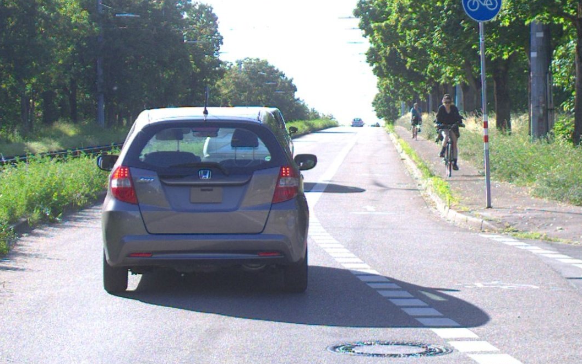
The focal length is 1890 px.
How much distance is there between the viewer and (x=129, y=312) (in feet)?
45.0

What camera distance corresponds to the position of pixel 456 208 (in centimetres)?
2852

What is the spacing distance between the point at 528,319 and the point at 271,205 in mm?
2207

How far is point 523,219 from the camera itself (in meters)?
24.2

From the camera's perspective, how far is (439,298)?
14.9 metres

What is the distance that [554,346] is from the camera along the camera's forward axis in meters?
11.9

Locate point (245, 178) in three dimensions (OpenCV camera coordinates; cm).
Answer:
(-34, -2, 1422)

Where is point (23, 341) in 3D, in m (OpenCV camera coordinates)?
(-1.69, 1.00, 12.00)

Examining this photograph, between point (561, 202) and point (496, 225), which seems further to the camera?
point (561, 202)

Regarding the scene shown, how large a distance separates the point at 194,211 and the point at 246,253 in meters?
0.51

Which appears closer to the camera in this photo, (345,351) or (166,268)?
(345,351)

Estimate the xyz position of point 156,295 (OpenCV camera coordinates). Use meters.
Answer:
(-1.07, 0.89, 15.00)

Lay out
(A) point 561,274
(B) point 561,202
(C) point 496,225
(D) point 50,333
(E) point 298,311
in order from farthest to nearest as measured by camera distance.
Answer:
(B) point 561,202 > (C) point 496,225 > (A) point 561,274 > (E) point 298,311 > (D) point 50,333

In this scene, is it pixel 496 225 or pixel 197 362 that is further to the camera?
pixel 496 225

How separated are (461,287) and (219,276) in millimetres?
2350

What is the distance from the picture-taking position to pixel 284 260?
563 inches

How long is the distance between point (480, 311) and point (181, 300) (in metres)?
2.34

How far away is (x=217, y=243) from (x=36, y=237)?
7.27m

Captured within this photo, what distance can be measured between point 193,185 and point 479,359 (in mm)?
3559

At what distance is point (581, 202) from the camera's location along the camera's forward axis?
26630mm

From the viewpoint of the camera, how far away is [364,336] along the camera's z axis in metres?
12.3

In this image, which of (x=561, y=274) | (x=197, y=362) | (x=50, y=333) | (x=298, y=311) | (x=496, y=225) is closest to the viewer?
(x=197, y=362)

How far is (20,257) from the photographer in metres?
18.7
